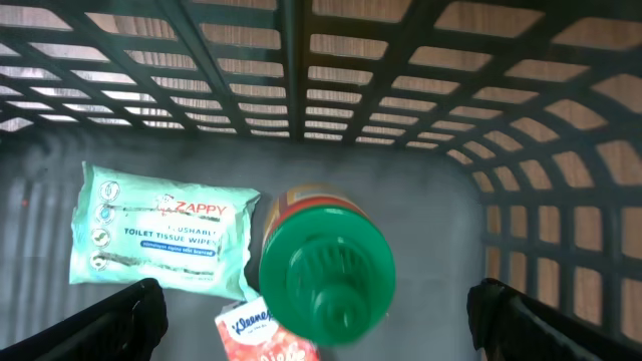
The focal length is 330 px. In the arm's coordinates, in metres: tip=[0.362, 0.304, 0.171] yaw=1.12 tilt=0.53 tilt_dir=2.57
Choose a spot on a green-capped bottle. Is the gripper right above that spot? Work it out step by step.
Green-capped bottle: at (326, 273)
Where the gripper would land: (318, 296)
Offset right in the image ≈ 0.001 m
Offset up in the image ≈ 0.009 m
Image right, in the arm's axes = (cos(yaw), sin(yaw)) = (cos(1.12), sin(1.12)) = (0.436, 0.900)
Image up, in the arm's axes = (-sin(yaw), cos(yaw)) = (-0.900, 0.436)
Move = offset right * image right + offset up * image up = 0.001 * (0.436, 0.900) + 0.009 * (-0.900, 0.436) = (-0.008, 0.005) m
Goal = tip + move = (0.362, 0.304) + (-0.008, 0.005) = (0.354, 0.309) m
Length of the move = sqrt((-0.008)^2 + 0.005^2) = 0.009 m
Lined up (within 0.02 m)? 0.009 < 0.02, so yes
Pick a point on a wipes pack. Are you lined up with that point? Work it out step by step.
Wipes pack: at (161, 236)
Where the gripper would land: (318, 296)
Offset right in the image ≈ -0.096 m
Offset up in the image ≈ 0.005 m
Image right, in the arm's axes = (cos(yaw), sin(yaw)) = (cos(1.12), sin(1.12)) = (0.436, 0.900)
Image up, in the arm's axes = (-sin(yaw), cos(yaw)) = (-0.900, 0.436)
Move = offset right * image right + offset up * image up = -0.096 * (0.436, 0.900) + 0.005 * (-0.900, 0.436) = (-0.046, -0.084) m
Goal = tip + move = (0.362, 0.304) + (-0.046, -0.084) = (0.316, 0.220) m
Length of the move = sqrt((-0.046)^2 + (-0.084)^2) = 0.096 m
Lined up (within 0.02 m)? 0.096 >= 0.02, so no
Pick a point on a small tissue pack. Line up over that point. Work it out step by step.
Small tissue pack: at (263, 339)
Where the gripper would land: (318, 296)
Offset right in the image ≈ -0.029 m
Offset up in the image ≈ -0.064 m
Image right, in the arm's axes = (cos(yaw), sin(yaw)) = (cos(1.12), sin(1.12)) = (0.436, 0.900)
Image up, in the arm's axes = (-sin(yaw), cos(yaw)) = (-0.900, 0.436)
Move = offset right * image right + offset up * image up = -0.029 * (0.436, 0.900) + (-0.064) * (-0.900, 0.436) = (0.045, -0.054) m
Goal = tip + move = (0.362, 0.304) + (0.045, -0.054) = (0.407, 0.250) m
Length of the move = sqrt(0.045^2 + (-0.054)^2) = 0.070 m
Lined up already (within 0.02 m)? 0.070 >= 0.02, so no
